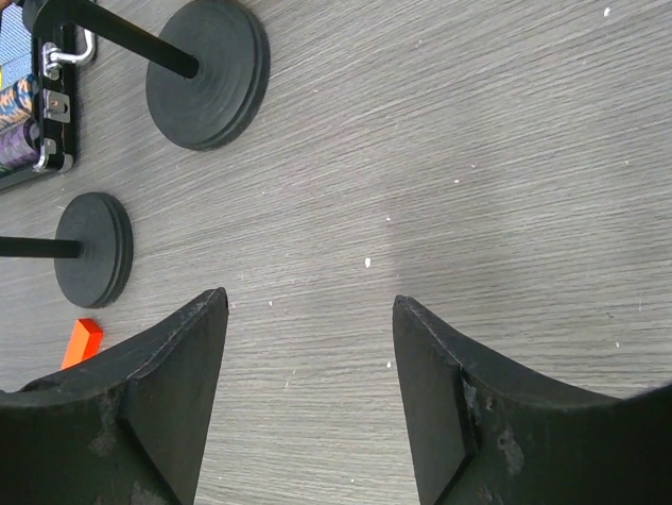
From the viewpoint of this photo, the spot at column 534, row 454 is 5.5 cm away.
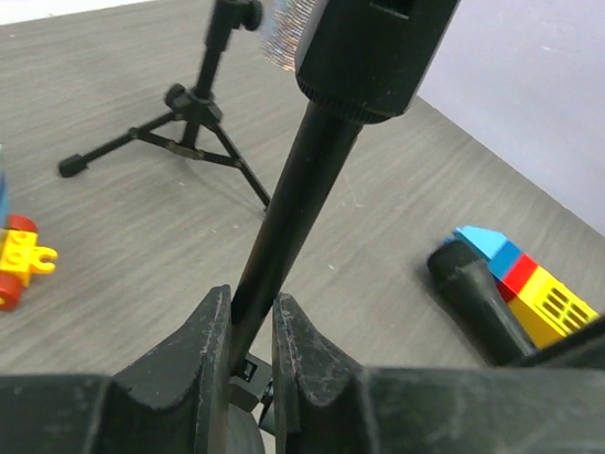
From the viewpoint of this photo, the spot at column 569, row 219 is 63.9 cm away.
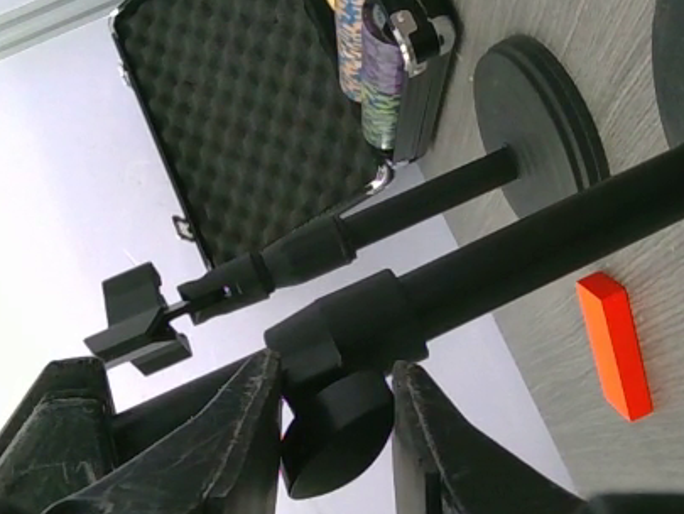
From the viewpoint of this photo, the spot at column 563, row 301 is 43.3 cm away.
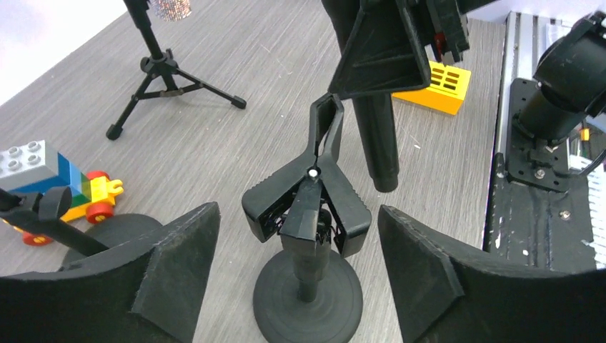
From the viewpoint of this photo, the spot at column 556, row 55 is 32.6 cm away.
